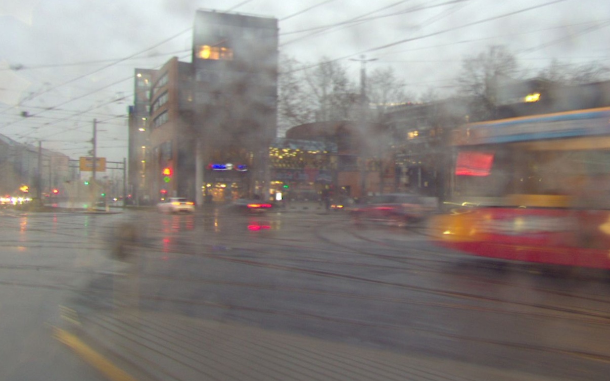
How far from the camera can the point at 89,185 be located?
56331 mm

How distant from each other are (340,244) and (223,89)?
46.0 m

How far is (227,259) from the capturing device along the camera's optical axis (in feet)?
38.2

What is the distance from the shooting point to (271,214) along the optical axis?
40208 mm

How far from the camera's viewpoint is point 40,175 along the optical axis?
72.8m

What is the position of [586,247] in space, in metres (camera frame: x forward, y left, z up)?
(8.39, -4.85, -0.96)

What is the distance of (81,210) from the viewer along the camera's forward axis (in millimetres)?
53977

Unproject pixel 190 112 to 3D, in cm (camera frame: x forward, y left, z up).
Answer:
(6036, 1334, 894)

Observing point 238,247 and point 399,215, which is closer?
point 238,247

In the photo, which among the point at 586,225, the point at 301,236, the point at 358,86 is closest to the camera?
the point at 586,225

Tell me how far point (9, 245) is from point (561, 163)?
613 inches

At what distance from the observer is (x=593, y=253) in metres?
8.29

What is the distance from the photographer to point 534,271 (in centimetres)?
917

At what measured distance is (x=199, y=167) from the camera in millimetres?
72830

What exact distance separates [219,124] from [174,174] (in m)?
26.3

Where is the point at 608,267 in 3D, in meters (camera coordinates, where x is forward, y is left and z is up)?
(8.10, -5.06, -1.24)

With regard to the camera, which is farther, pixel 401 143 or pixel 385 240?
pixel 401 143

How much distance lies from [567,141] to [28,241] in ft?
54.2

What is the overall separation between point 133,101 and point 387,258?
59.8 feet

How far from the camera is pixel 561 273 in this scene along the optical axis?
28.8 feet

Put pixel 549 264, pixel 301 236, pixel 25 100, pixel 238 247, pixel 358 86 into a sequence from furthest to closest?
pixel 358 86 > pixel 25 100 > pixel 301 236 > pixel 238 247 > pixel 549 264

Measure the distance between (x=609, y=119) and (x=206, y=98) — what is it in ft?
171

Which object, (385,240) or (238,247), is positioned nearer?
(238,247)
